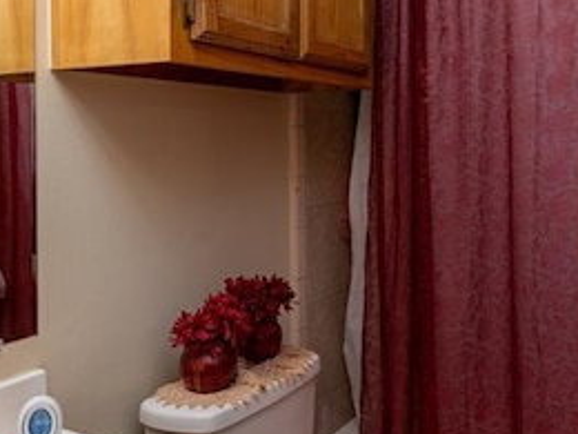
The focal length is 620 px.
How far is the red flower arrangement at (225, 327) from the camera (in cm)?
128.4
